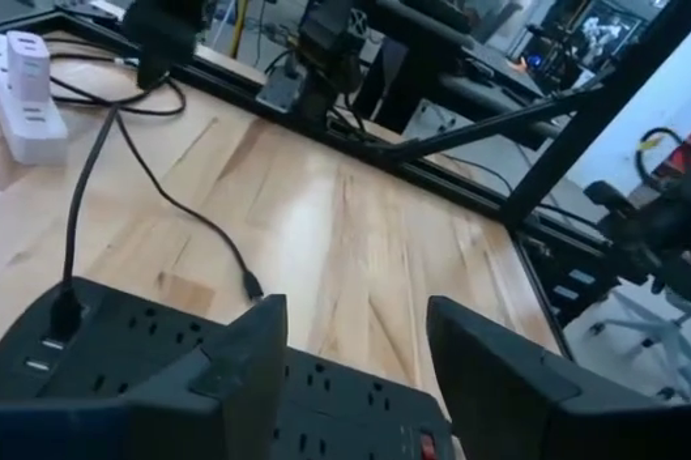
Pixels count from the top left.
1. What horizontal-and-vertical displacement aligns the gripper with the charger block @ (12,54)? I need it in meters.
0.273 meters left, 0.082 meters up
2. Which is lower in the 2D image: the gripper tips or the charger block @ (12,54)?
the gripper tips
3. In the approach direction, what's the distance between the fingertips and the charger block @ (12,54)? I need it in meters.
0.290 meters
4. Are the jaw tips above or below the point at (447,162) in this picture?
below
